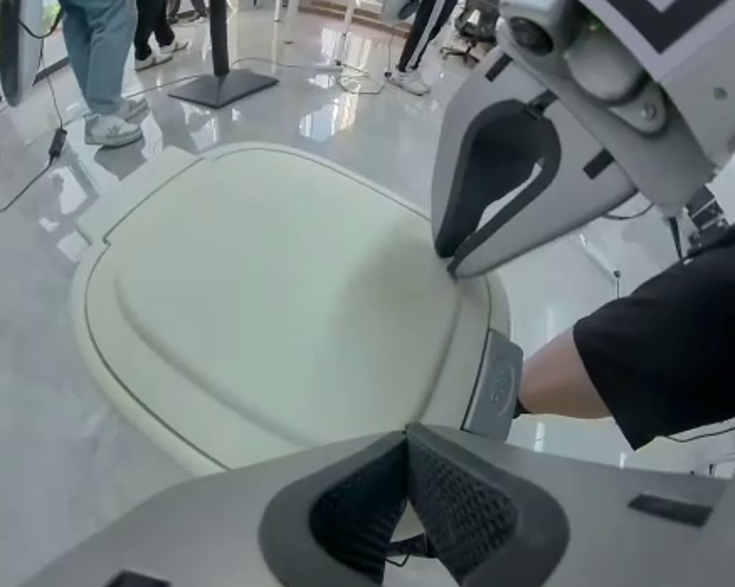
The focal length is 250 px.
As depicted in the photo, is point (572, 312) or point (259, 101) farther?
point (259, 101)

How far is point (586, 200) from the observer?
0.217ft

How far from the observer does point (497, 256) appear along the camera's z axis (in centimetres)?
10.3

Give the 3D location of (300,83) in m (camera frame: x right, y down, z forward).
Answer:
(-0.366, -1.067, 1.088)

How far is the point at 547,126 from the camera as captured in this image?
7.1 centimetres

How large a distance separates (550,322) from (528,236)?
0.776m

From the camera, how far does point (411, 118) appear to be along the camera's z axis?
1099 millimetres

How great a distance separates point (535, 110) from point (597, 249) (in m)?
1.357

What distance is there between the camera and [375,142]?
921 millimetres

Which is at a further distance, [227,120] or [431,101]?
[431,101]

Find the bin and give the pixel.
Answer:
[281,291]

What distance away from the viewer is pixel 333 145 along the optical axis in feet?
2.807

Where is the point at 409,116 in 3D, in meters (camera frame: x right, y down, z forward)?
(0.186, -0.873, 1.103)

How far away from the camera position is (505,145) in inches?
4.35

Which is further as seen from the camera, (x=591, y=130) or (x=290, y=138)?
(x=290, y=138)

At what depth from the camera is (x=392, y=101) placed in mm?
1160

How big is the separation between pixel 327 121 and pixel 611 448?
5.181 ft

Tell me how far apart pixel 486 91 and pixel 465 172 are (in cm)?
3.9
